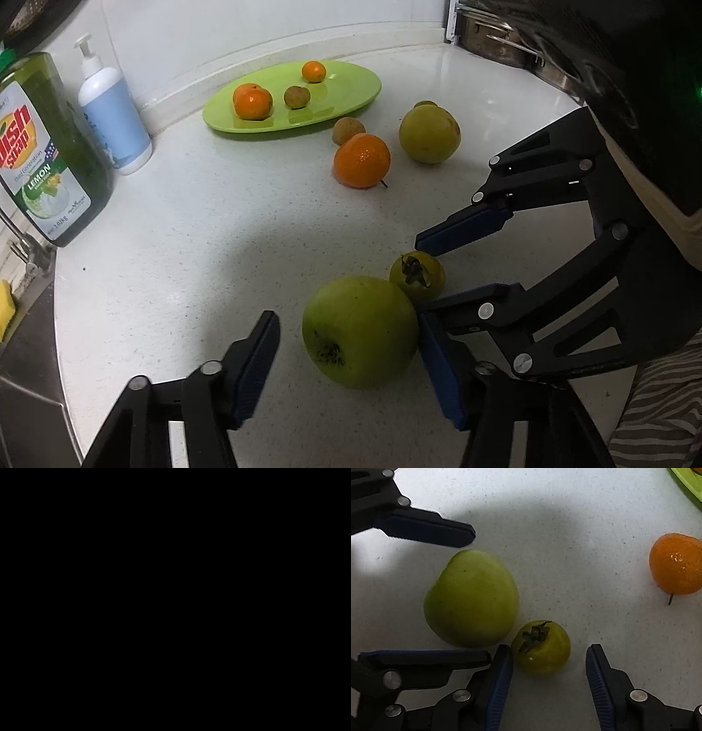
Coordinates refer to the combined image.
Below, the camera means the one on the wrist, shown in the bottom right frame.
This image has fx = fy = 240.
Question: How wide does the hand have to open to take the small green persimmon at (542, 647)?
Answer: Around 2.8 cm, I'd say.

Question: I want to know how far the small green persimmon at (542, 647) is from the camera.
Answer: I'd estimate 10.9 cm.

